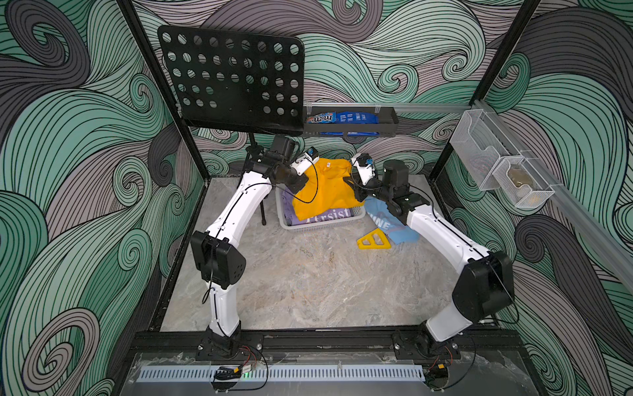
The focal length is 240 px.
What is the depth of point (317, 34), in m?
0.786
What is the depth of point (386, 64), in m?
0.873
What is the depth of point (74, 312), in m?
0.575
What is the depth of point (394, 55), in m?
0.832
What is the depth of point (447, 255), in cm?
51.5
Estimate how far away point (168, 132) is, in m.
0.961
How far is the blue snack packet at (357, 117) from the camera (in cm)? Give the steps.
Endpoints: (336, 117), (378, 117)
Physical span ≈ 16.6 cm
Span in the image = 378 − 336 = 42 px
Distance from the camera = focal length × physical span ÷ span in the image = 240 × 16.6 ÷ 42 = 94.9 cm
